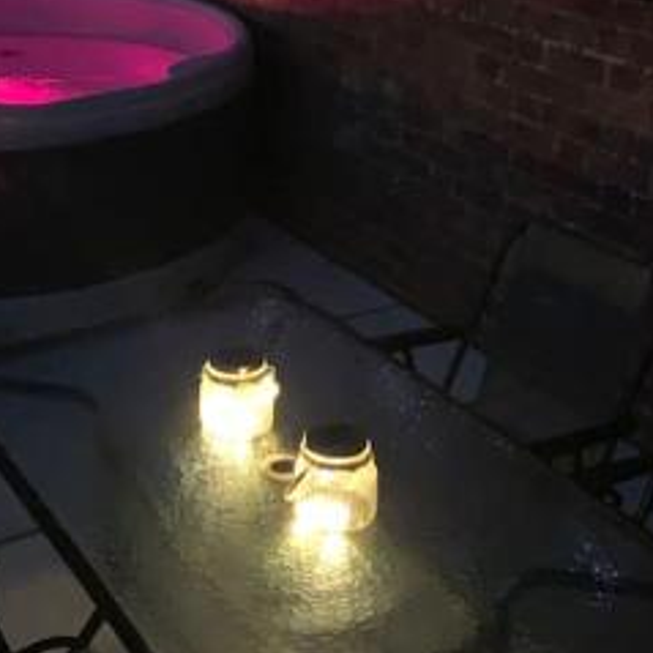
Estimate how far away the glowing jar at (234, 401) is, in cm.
240.4
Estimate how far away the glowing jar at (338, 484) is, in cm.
211.3
